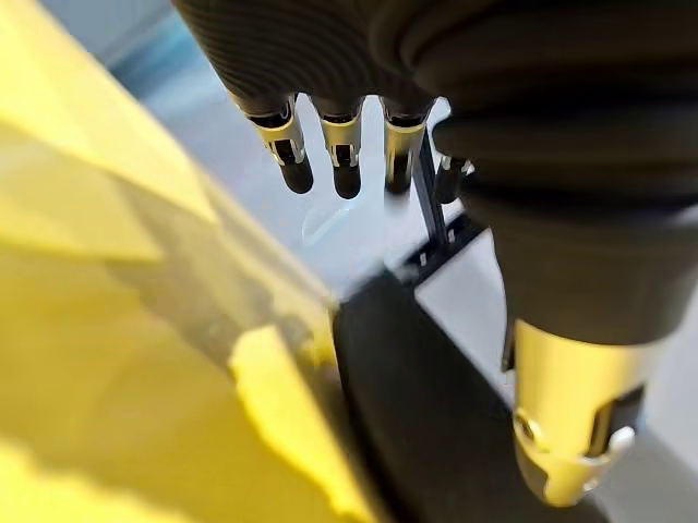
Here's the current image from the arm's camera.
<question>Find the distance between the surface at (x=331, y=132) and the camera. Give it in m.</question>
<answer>~0.134m.</answer>
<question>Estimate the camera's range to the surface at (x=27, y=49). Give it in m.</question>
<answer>~0.121m.</answer>
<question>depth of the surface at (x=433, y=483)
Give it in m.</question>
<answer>~0.108m.</answer>
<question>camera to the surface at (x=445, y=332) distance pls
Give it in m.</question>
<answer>~0.133m.</answer>
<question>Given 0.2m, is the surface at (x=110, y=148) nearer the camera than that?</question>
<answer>Yes.</answer>
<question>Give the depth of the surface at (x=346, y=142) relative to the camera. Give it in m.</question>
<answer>~0.139m.</answer>
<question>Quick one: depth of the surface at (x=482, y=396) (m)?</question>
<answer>~0.113m.</answer>
